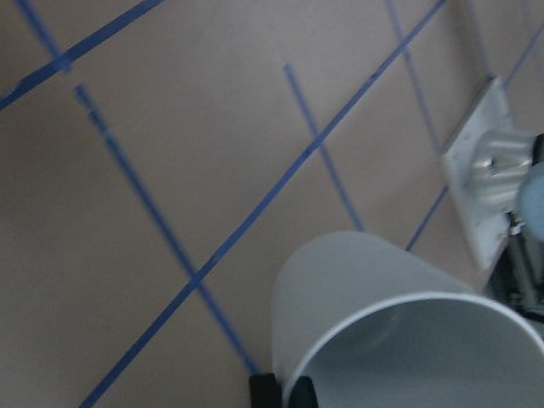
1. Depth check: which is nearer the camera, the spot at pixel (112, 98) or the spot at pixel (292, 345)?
The spot at pixel (292, 345)
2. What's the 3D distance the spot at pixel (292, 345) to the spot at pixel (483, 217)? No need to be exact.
93 centimeters
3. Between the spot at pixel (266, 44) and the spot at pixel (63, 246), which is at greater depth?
The spot at pixel (266, 44)
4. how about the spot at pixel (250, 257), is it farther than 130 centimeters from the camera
No
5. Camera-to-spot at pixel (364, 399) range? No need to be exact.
22 centimeters
